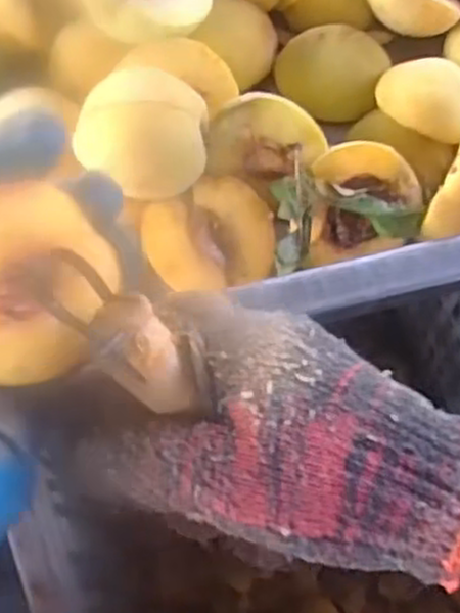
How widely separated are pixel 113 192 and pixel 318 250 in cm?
11.8

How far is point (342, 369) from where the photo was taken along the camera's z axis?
24.7cm

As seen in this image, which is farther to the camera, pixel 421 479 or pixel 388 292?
pixel 388 292

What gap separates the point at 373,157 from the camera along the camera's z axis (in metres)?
0.37

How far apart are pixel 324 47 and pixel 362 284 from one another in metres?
0.15

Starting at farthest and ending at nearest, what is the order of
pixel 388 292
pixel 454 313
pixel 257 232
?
pixel 454 313, pixel 257 232, pixel 388 292

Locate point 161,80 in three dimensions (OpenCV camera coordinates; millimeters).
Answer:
(-30, -102, 365)

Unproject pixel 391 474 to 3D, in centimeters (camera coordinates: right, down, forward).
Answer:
(4.7, 4.9, 22.7)

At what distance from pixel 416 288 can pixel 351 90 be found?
0.443 ft

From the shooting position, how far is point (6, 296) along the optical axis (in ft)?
0.84

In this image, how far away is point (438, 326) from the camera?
64.5cm

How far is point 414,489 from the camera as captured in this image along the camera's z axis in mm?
226

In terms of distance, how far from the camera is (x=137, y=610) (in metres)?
0.66

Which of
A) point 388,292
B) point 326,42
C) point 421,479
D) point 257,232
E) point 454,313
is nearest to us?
point 421,479

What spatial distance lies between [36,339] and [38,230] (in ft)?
0.12

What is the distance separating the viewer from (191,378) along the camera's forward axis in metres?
0.26

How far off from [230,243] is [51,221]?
0.13 m

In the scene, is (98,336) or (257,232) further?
(257,232)

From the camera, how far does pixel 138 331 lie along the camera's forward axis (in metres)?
0.25

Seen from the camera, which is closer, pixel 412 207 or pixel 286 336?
pixel 286 336

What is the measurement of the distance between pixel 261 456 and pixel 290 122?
203mm

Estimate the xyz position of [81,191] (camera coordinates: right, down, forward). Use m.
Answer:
(-0.050, -0.039, 0.279)

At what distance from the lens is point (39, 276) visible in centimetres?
26.3
